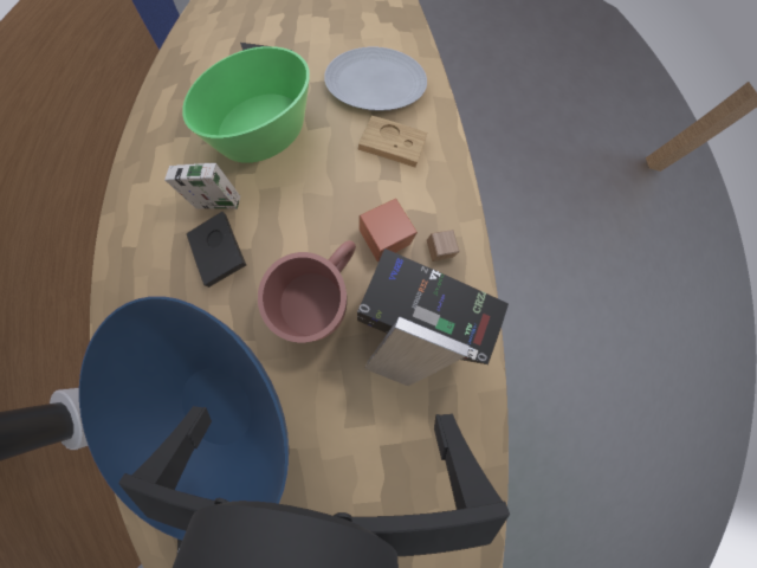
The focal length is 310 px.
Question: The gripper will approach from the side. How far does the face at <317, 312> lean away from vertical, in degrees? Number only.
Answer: 90

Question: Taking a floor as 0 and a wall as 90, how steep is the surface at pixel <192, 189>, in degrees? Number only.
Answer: 90

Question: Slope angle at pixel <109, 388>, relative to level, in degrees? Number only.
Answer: 65

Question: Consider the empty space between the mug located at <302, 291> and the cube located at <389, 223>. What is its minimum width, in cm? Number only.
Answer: 1.7

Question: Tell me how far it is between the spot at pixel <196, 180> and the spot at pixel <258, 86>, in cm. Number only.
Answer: 19.7

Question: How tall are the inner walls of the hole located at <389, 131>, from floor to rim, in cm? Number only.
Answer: 0.5

